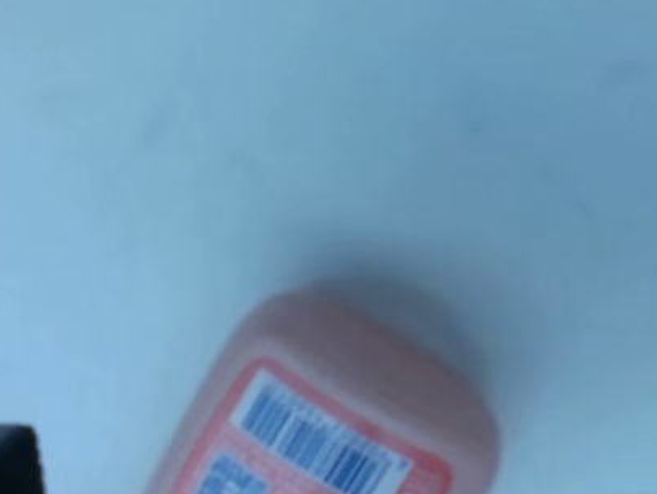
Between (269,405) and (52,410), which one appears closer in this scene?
(269,405)

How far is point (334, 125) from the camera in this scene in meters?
0.189

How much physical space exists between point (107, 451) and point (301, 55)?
0.297 feet

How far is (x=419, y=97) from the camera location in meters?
0.187

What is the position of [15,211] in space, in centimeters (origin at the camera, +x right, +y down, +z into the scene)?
(-6.2, -0.7, 20.0)

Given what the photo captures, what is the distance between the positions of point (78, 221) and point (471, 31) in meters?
0.086

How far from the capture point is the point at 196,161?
0.635 ft

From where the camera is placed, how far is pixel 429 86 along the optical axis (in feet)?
0.610

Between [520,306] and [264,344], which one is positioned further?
[520,306]

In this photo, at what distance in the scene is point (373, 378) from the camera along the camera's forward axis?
6.59 inches

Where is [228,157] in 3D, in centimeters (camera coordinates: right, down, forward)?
(-2.0, -1.8, 19.3)

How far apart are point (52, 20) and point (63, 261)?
4.8 cm

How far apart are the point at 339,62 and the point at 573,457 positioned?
0.091 m

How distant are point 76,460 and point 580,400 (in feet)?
0.340

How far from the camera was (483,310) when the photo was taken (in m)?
0.192

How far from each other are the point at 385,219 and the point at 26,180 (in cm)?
7.2

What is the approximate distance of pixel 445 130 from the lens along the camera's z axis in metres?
0.187

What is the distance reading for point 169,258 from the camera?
19.7cm

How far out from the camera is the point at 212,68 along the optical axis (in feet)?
0.623

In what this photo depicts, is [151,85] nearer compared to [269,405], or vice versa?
[269,405]

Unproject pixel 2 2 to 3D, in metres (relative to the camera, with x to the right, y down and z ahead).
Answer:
(-0.063, -0.047, 0.193)
